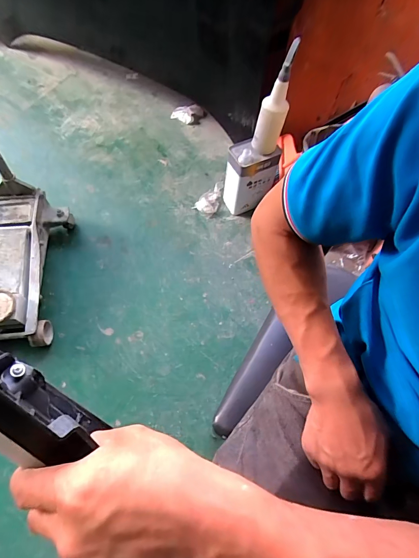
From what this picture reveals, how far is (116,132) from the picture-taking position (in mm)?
1466

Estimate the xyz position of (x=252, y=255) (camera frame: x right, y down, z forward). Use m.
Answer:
(0.161, -0.087, 1.207)

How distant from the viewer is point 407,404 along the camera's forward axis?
0.355 m

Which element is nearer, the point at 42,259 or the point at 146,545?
the point at 146,545

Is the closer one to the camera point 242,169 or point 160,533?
point 160,533

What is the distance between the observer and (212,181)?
4.524 feet

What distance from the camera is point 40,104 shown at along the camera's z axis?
152.5cm

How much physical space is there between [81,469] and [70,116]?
65.32 inches

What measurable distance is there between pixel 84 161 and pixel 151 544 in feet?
4.772

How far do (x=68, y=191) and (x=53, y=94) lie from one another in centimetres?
62.3

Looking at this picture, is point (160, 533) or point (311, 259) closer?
point (160, 533)

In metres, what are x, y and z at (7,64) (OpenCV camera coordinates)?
(-0.980, -1.039, 1.564)

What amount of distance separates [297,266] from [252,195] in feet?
3.015

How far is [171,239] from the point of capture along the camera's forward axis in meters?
1.243

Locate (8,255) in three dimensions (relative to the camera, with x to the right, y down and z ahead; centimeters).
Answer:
(-65.0, -7.6, 104.4)

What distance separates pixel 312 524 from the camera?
197mm

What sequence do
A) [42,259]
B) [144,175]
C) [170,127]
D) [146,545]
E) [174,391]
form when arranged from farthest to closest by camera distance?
[170,127], [144,175], [42,259], [174,391], [146,545]

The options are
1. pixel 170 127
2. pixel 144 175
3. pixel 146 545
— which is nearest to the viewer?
pixel 146 545

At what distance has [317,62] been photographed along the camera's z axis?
1.119 m

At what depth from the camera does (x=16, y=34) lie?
1497 mm

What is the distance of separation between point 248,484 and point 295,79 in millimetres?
1299

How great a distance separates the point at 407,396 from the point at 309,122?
118.7 cm

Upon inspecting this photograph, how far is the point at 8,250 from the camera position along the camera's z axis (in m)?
1.046
